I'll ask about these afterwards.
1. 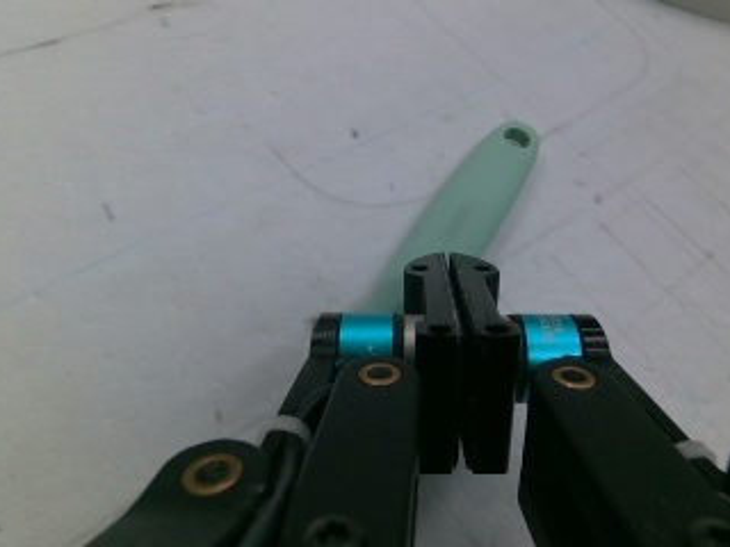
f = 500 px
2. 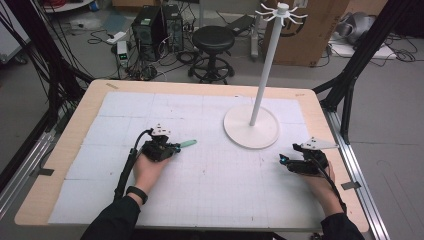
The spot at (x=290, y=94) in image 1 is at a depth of fifteen centimetres.
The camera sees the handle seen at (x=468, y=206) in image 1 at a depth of eleven centimetres.
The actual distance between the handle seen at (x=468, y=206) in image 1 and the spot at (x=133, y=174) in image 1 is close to eight centimetres.
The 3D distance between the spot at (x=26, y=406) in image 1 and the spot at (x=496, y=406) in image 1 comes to nine centimetres.
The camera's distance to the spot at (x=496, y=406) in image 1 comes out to seven centimetres.
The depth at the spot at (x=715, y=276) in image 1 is thirteen centimetres.
